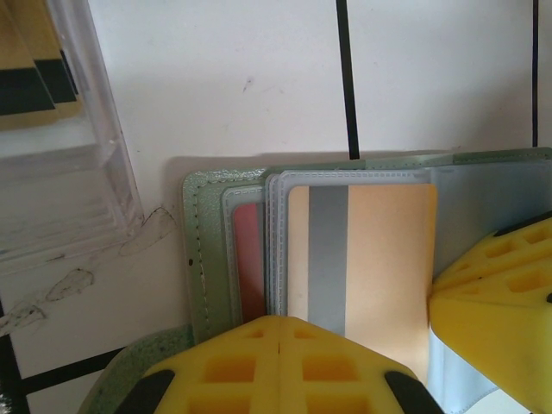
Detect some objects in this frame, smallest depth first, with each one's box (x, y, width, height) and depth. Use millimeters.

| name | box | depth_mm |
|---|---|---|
| clear plastic box | [0, 0, 143, 274] | 76 |
| green card holder | [183, 148, 369, 194] | 92 |
| red card | [234, 204, 32, 119] | 92 |

